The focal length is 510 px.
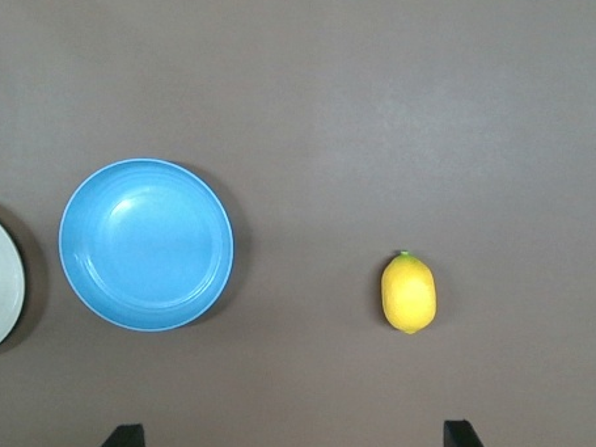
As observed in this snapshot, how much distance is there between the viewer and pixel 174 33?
0.586m

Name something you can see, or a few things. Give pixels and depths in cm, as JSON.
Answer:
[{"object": "lemon", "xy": [409, 292], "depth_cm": 53.1}]

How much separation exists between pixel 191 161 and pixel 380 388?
351mm

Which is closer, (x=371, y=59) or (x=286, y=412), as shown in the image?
(x=371, y=59)

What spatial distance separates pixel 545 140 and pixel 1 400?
2.375 ft

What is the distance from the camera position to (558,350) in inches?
23.10

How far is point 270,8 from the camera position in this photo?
1.895ft

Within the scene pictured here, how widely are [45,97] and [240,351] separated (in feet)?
1.215

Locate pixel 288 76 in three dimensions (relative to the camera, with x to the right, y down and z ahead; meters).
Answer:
(-0.009, -0.165, 0.582)

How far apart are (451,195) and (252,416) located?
35.8 cm

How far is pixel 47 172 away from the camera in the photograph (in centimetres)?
60.8

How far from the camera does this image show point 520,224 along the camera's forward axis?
0.578 m

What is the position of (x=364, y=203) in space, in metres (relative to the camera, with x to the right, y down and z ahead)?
(0.078, -0.022, 0.588)

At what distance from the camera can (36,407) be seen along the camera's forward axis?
0.633m

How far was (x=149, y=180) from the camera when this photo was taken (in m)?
0.589

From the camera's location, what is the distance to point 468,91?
1.870ft
